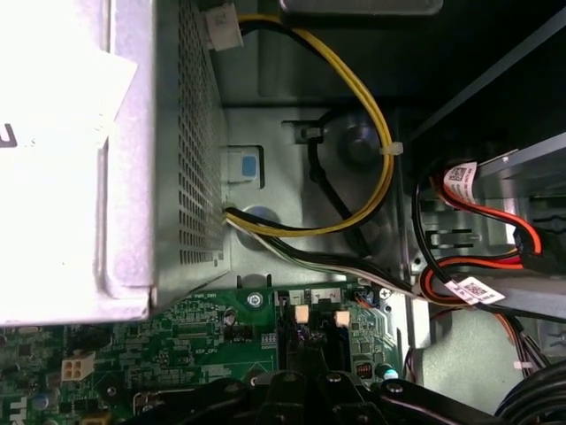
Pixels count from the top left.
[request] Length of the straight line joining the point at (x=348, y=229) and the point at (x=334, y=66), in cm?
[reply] 10.3 centimetres
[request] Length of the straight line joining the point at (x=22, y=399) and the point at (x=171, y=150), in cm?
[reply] 19.1 centimetres
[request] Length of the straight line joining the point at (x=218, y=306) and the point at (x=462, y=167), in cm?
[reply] 13.9 centimetres
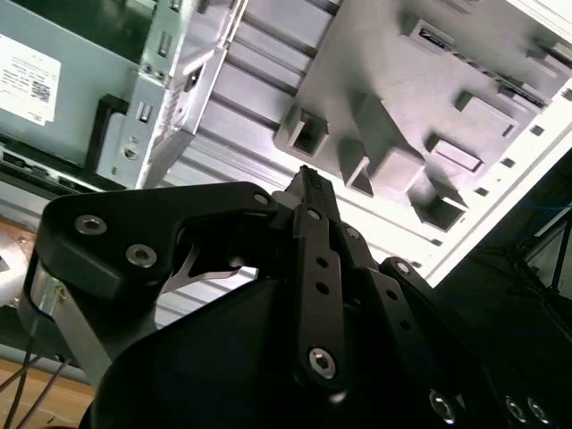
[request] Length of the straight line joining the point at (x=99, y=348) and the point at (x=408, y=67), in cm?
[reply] 33.5 centimetres
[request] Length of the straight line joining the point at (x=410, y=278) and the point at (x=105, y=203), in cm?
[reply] 9.5 centimetres
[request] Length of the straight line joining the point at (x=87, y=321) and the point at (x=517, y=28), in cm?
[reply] 38.0 centimetres
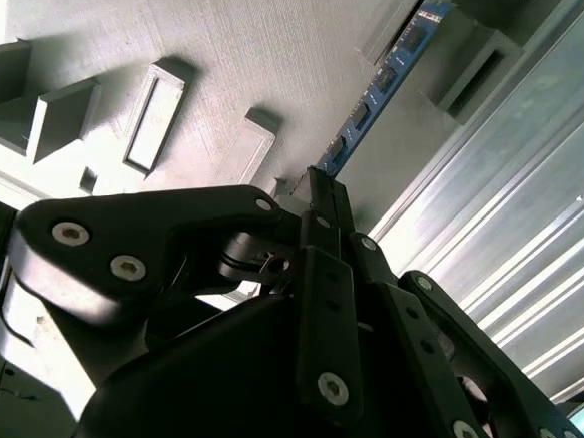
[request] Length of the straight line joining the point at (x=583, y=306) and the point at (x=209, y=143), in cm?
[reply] 24.9 centimetres
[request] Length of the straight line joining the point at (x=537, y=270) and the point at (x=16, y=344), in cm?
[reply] 25.7 centimetres
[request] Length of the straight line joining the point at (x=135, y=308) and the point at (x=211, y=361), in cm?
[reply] 1.7 centimetres
